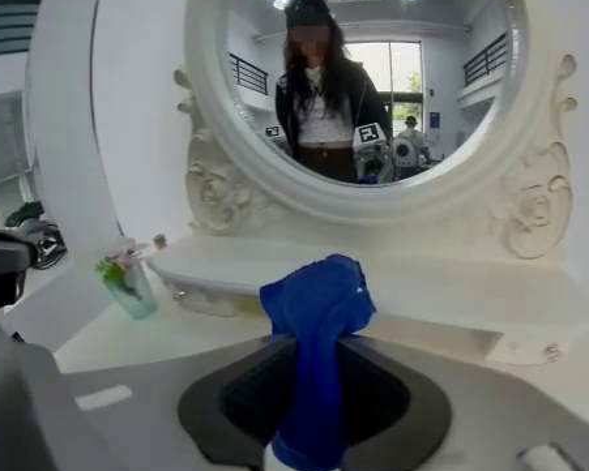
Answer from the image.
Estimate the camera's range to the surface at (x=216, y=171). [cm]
around 32.6 cm
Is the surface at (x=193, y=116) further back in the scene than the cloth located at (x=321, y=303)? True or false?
true
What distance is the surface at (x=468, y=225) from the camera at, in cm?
around 21.2 cm
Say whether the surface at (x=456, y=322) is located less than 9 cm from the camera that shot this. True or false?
false
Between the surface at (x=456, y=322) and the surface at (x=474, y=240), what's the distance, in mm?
around 138 mm
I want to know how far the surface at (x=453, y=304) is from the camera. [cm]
around 17.2 cm
